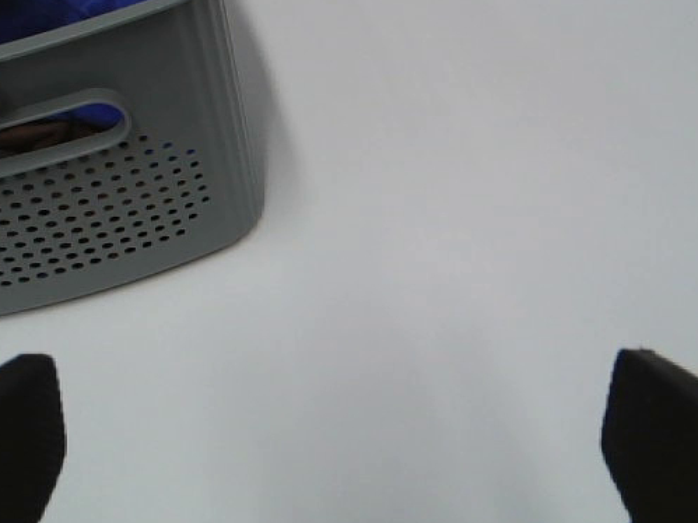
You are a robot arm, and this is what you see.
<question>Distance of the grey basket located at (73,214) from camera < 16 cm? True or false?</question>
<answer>false</answer>
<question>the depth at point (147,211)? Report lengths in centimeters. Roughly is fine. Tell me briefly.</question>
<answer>Roughly 39 cm from the viewpoint.</answer>
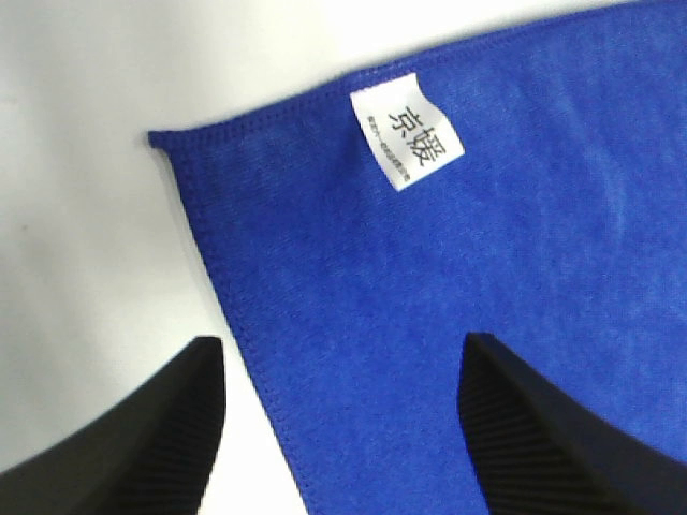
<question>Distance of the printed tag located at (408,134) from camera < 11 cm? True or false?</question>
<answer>false</answer>
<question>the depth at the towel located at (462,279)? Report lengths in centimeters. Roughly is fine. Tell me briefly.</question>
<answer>Roughly 20 cm from the viewpoint.</answer>
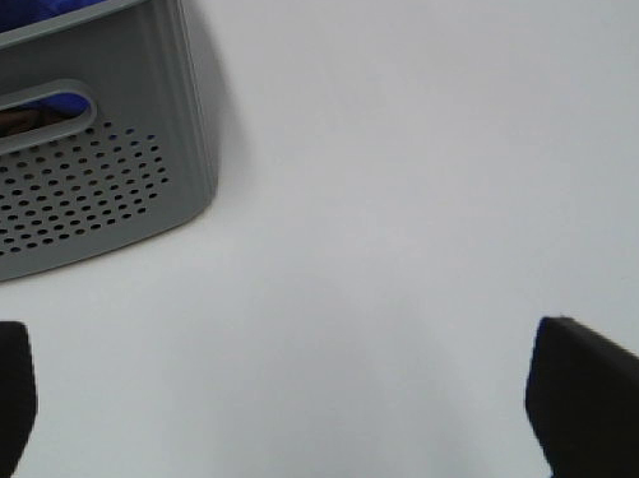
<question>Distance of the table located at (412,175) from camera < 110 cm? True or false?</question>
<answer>true</answer>
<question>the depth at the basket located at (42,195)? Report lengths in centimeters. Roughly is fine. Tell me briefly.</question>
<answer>Roughly 37 cm from the viewpoint.</answer>
